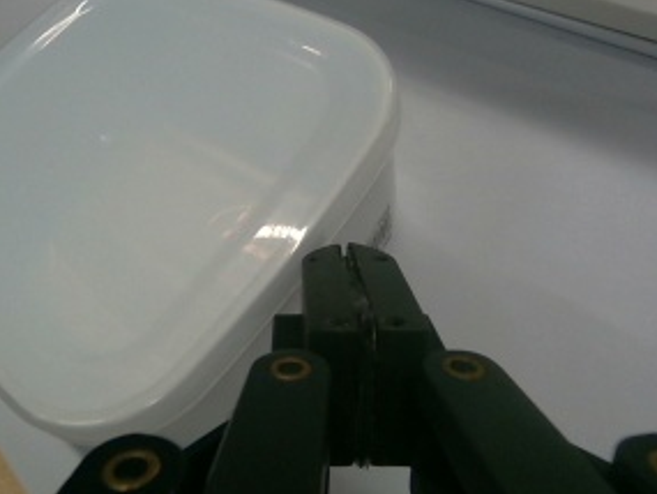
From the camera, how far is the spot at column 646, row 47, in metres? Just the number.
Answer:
0.178
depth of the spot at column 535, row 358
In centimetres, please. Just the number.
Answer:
14.4
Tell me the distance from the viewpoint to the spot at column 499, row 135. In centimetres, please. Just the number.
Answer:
18.0
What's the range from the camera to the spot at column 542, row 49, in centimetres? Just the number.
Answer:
19.2
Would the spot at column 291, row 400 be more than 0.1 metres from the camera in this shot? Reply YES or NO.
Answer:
NO.
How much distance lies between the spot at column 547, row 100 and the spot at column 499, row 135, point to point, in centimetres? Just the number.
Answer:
2.2
